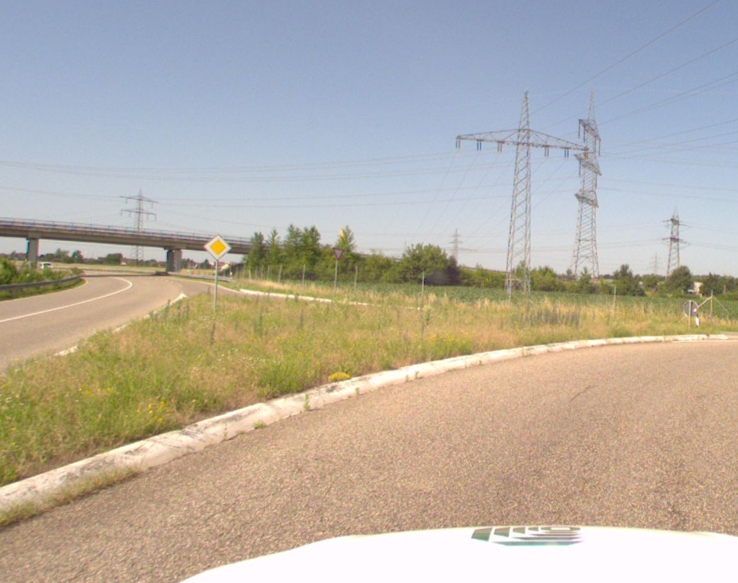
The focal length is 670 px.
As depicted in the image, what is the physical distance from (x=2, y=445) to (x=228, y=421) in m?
1.76

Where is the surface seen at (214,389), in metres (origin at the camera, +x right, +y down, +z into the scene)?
(-1.48, 0.98, 7.42)

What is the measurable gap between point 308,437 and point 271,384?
64.9 inches

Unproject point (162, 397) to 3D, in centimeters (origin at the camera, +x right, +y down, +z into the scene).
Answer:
(-187, 100, 703)

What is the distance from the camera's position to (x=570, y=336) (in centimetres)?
1603

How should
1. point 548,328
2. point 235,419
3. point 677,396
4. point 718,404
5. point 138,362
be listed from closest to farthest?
point 235,419
point 718,404
point 677,396
point 138,362
point 548,328

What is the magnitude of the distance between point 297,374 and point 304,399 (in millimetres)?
417

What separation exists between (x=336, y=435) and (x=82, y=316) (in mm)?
22592

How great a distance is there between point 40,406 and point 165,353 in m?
4.21

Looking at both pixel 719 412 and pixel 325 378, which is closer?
pixel 719 412

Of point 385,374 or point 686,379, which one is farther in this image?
point 686,379

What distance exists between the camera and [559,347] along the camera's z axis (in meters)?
14.9

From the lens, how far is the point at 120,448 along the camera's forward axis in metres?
5.75

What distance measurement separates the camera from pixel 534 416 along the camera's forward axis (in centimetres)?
723

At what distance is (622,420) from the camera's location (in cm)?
709

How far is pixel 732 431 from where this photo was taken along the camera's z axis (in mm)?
6565

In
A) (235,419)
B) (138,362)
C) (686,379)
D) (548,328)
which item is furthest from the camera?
(548,328)

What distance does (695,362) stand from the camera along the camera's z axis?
1330 centimetres

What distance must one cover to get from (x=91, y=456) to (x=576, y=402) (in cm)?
523

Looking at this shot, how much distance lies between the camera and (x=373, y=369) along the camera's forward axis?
977 cm

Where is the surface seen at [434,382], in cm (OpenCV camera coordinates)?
(101, 128, 966)

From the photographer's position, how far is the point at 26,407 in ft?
21.7

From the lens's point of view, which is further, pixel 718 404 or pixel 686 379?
pixel 686 379
